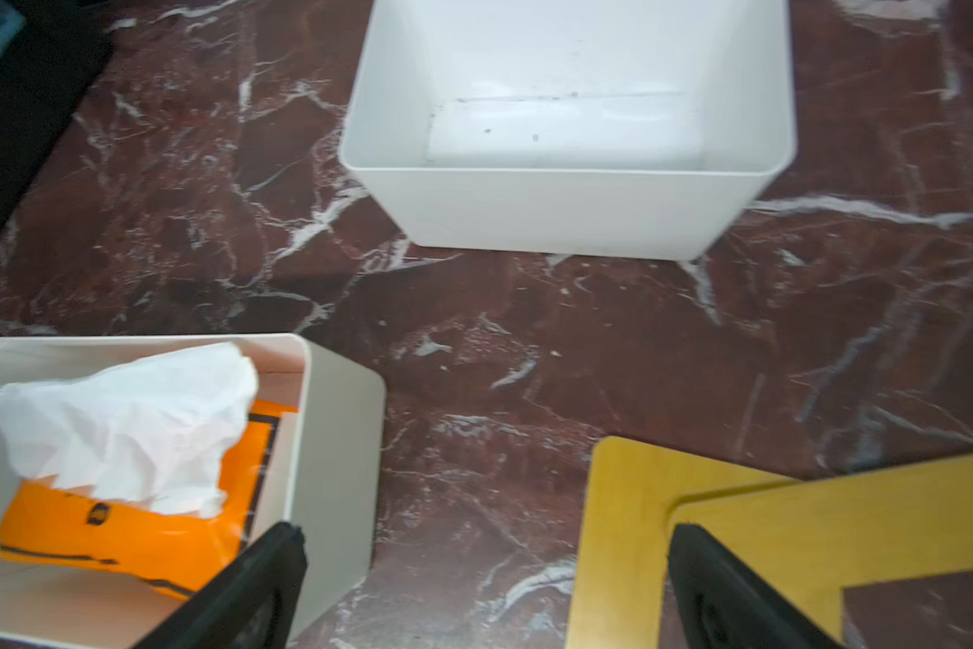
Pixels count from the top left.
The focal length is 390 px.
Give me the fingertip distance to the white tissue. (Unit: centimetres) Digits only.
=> 20.5
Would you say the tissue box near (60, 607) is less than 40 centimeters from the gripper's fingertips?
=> Yes
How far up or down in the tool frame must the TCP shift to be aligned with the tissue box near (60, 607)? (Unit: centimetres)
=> down 11.5
